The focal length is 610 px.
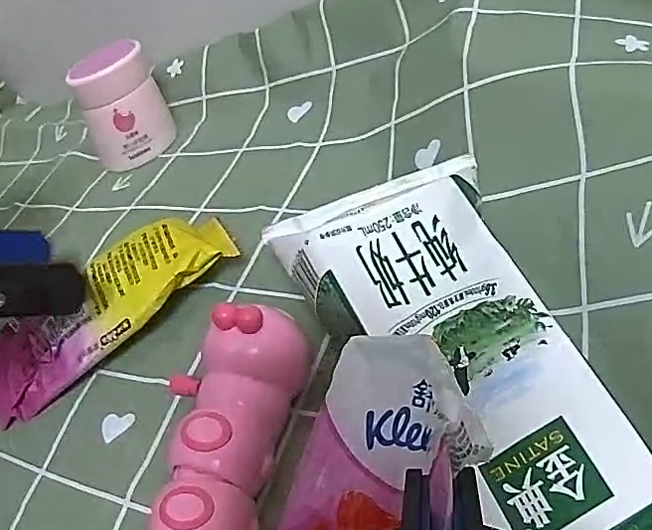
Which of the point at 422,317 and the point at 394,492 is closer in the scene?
the point at 394,492

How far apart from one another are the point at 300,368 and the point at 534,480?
8.4 cm

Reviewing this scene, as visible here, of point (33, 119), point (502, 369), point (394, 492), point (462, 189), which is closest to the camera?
point (394, 492)

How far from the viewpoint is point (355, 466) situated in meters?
0.124

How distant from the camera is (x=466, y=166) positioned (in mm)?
229

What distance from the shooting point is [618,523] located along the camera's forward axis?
0.405 ft

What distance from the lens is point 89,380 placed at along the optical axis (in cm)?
24.3

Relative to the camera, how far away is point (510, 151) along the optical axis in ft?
0.732

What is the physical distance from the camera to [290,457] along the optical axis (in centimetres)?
19.0

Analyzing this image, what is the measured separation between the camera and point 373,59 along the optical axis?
1.001ft

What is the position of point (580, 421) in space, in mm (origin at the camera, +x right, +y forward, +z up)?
(64, 141, -39)

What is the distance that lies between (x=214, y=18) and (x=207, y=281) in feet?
0.594

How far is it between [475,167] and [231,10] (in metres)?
0.199

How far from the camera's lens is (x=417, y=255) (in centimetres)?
19.5

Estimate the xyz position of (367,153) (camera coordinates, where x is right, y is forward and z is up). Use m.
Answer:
(0.019, 0.287, 0.053)

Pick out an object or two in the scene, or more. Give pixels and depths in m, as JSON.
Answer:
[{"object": "pink caterpillar toy", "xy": [223, 453], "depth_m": 0.173}, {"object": "pink tissue packet", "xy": [371, 453], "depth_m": 0.125}]

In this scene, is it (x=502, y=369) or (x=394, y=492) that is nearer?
(x=394, y=492)

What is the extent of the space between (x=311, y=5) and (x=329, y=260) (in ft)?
0.621
